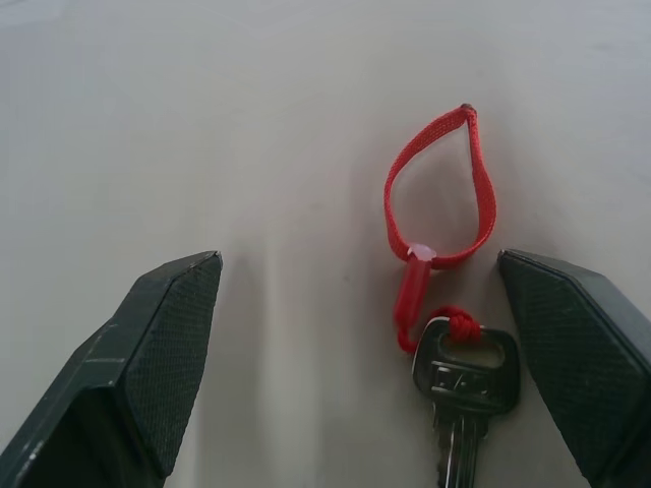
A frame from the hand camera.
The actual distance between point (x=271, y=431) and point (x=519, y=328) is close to 63 millimetres.
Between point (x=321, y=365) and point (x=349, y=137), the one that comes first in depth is point (x=321, y=365).
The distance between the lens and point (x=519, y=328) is 91 millimetres.
